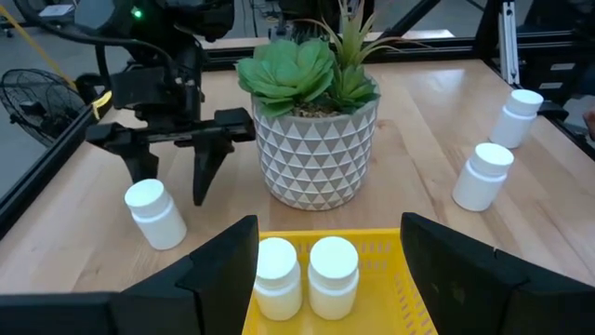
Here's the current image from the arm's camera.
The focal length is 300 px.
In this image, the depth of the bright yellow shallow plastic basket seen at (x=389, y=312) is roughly 259 mm.
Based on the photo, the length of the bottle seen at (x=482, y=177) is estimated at 75 mm.
